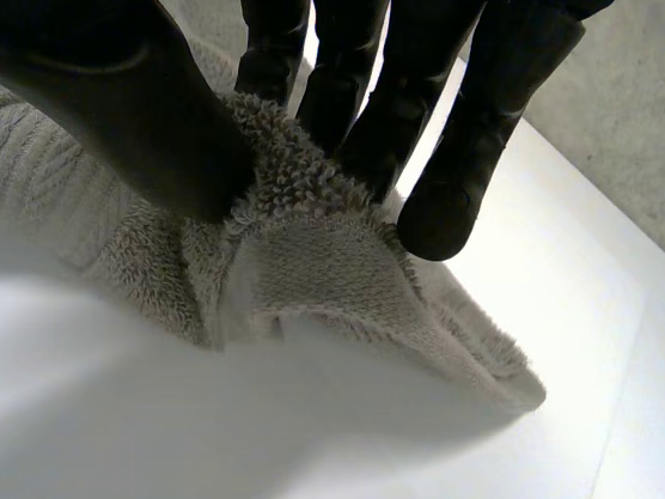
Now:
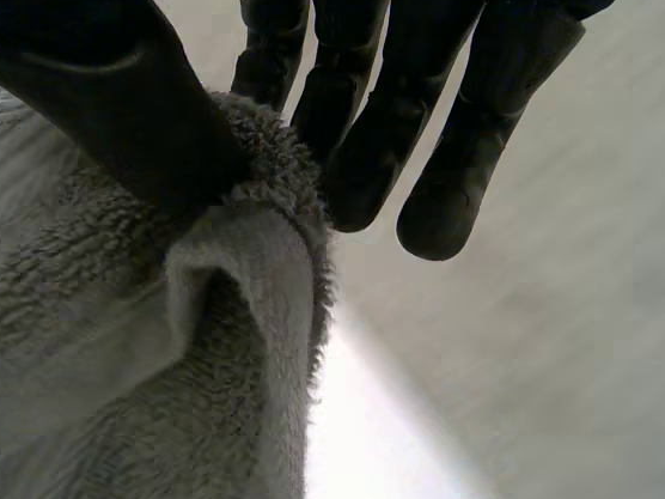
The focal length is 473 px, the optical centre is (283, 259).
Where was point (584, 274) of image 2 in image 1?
out of view
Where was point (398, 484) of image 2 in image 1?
[574, 216]
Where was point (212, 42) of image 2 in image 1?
out of view
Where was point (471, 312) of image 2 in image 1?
[631, 96]
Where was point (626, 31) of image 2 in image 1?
out of view
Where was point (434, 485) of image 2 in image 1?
[604, 228]
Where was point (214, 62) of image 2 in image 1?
out of view
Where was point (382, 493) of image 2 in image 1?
[563, 216]
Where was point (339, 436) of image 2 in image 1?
[522, 178]
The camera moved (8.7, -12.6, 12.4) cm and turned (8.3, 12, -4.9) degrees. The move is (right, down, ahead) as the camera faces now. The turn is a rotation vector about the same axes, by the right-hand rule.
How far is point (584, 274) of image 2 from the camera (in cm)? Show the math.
Match in image 1: out of view, so can't triangulate
Depth by eye: about 43.0 cm
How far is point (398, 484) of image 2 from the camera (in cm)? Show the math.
Match in image 1: (574, 216)
Lens distortion: small
Corrected for the turn = (574, 216) rotated by (-8.3, -12, 4.9) degrees = (451, 304)
Disparity in y = 304 - 484 = -180 px
Pixels from centre = 304 - 259 = 45 px
Depth = (focal length * move down - pixels from centre * move ahead) / disparity = (473 * (-12.6) - 45 * 12.4) / (-180) = (-5959.8 - 558) / (-180) = -6517.8 / (-180) = 36.2 cm
